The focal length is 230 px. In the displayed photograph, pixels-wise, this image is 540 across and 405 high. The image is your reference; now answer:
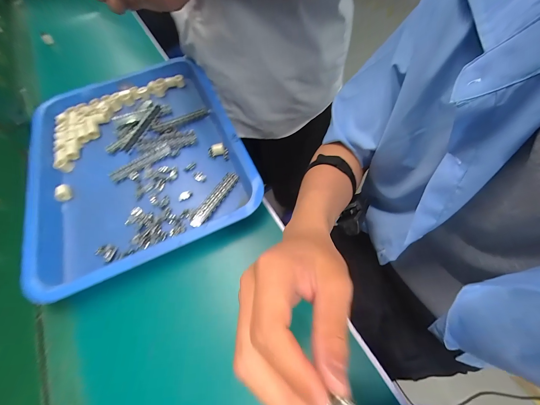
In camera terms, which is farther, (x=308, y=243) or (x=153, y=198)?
(x=153, y=198)

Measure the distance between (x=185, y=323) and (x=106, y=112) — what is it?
44.8 cm

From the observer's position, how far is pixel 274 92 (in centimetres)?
45.1

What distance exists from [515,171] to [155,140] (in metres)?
0.486

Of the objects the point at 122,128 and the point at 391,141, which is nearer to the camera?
the point at 391,141

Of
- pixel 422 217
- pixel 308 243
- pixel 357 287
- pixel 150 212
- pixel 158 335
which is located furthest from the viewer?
pixel 357 287

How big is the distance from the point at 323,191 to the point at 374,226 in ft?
0.671

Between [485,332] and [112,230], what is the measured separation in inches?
20.58

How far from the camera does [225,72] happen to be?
16.35 inches

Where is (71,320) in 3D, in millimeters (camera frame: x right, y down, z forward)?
(-262, 155, 301)

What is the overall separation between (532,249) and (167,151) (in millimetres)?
492

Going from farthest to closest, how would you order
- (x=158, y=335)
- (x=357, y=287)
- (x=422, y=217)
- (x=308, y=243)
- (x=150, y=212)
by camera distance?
1. (x=357, y=287)
2. (x=150, y=212)
3. (x=158, y=335)
4. (x=422, y=217)
5. (x=308, y=243)

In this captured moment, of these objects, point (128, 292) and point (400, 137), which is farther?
point (128, 292)

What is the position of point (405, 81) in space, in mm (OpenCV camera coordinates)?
(143, -127, 240)

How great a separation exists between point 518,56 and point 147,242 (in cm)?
43.2

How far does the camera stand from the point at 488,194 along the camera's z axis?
0.704ft

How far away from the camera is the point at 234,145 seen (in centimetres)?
39.1

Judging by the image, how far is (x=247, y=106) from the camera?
0.475 metres

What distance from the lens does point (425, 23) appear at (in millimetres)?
211

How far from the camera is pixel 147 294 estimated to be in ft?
1.114

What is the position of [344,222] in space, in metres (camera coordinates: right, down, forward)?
(0.108, 0.029, 0.329)

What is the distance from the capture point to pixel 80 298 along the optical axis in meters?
0.312

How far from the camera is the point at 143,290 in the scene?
1.110 feet
